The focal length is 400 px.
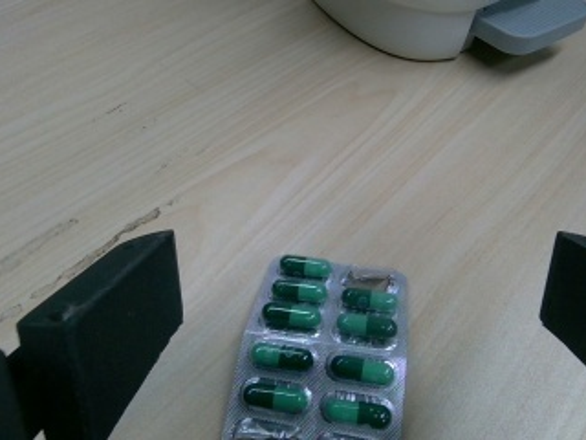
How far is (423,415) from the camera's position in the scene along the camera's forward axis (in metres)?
0.13

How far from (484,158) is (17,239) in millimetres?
225

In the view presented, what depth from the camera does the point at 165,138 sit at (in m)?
0.22

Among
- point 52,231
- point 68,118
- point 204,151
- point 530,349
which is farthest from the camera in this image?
point 68,118

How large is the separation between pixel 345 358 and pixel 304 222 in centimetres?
6.7

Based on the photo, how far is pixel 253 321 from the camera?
5.87 inches

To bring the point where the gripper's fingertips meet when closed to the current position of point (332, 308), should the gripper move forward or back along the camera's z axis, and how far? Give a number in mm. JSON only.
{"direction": "forward", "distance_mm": 40}

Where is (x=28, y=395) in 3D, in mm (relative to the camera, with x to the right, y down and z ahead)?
(-40, 27, 64)

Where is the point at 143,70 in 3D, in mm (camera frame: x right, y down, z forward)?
(-92, -93, 255)

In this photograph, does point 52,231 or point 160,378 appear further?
point 52,231

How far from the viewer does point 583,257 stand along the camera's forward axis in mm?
66

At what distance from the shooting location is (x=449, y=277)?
0.528ft

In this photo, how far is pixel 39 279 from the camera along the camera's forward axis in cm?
17.5

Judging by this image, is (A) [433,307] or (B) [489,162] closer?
(A) [433,307]

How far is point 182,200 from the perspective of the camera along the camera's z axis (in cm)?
19.3

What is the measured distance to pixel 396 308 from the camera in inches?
5.87

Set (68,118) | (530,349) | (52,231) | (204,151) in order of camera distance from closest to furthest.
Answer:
(530,349) < (52,231) < (204,151) < (68,118)

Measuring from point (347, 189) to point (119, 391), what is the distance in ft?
0.45

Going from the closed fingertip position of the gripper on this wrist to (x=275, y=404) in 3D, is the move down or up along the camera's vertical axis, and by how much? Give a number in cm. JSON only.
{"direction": "down", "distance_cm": 5.2}

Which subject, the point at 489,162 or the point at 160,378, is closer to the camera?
the point at 160,378

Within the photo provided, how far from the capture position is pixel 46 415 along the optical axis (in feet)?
0.21

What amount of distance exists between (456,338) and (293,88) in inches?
6.47

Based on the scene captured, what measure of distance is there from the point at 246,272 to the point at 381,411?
3.00 inches

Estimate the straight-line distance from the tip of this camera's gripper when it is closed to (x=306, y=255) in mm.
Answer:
61

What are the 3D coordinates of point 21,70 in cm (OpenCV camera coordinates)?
(-16.9, -9.3, 26.2)

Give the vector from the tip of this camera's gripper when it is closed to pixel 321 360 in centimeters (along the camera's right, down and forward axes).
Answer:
(-0.9, 4.1, 2.6)

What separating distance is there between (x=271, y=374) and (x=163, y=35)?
24.0 cm
